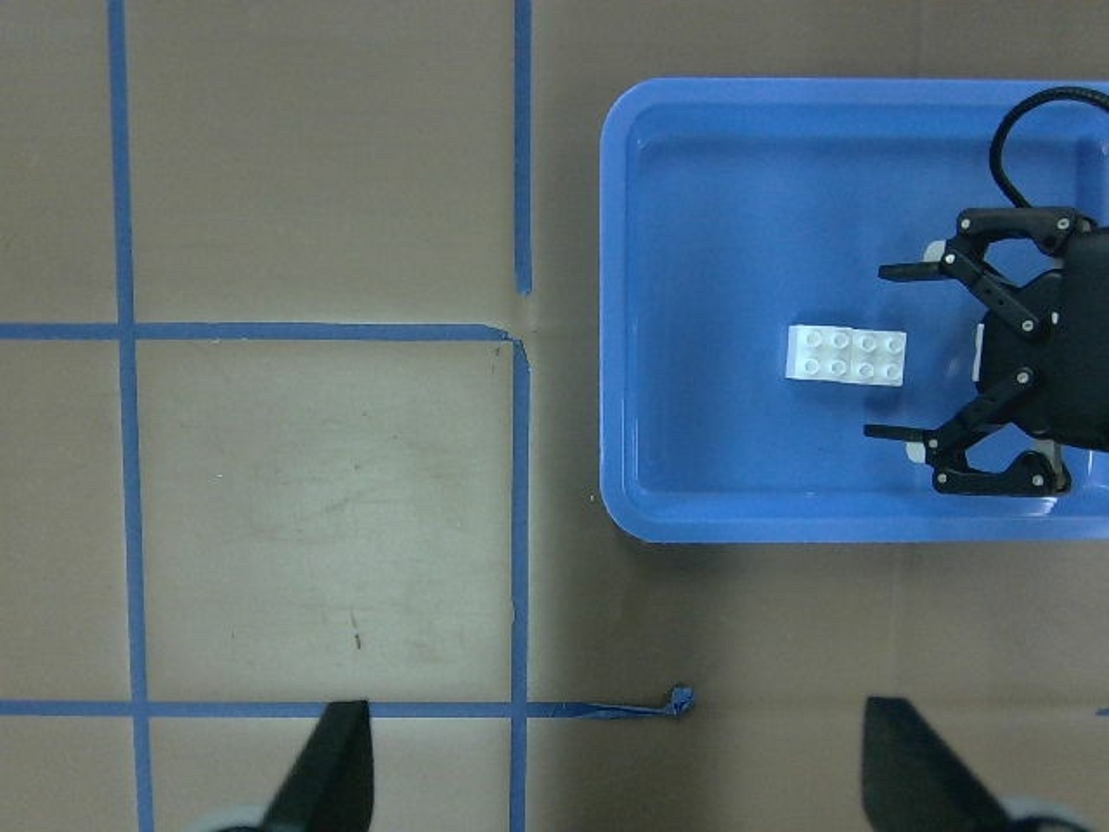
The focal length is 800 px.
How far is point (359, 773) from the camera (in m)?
0.136
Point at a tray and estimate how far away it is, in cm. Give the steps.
Pixel: (759, 195)
Endpoints: (854, 80), (854, 539)
Apparent span = 539 − 80 = 459 px
Actual span ≈ 26.3 cm
Distance from the camera = focal length × actual span ÷ apparent span = 800 × 26.3 ÷ 459 = 45.8 cm
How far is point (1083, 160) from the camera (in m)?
0.488
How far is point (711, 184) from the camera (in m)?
0.486
